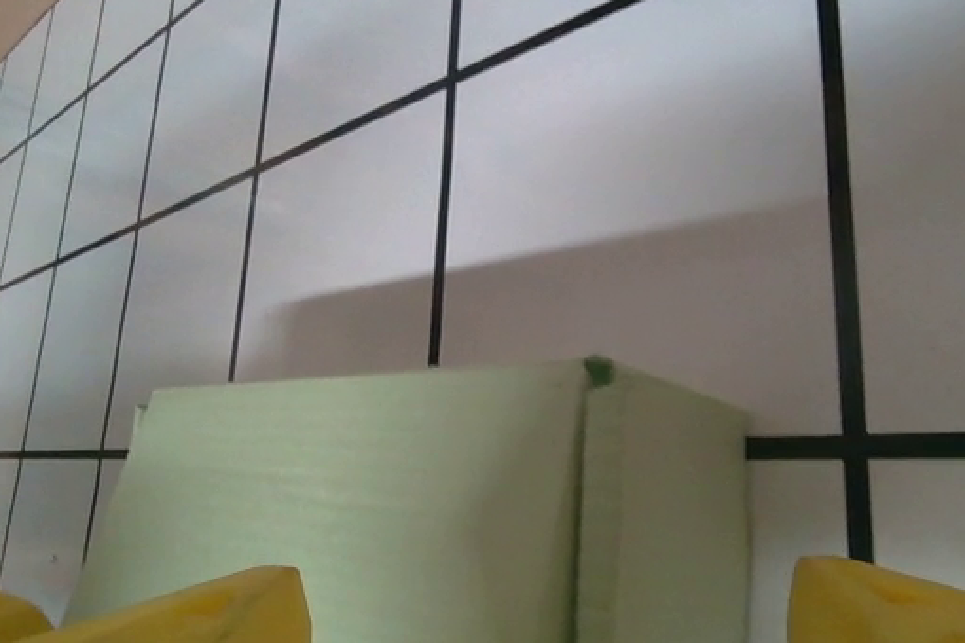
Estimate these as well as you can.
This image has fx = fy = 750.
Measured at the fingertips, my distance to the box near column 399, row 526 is 34 millimetres.
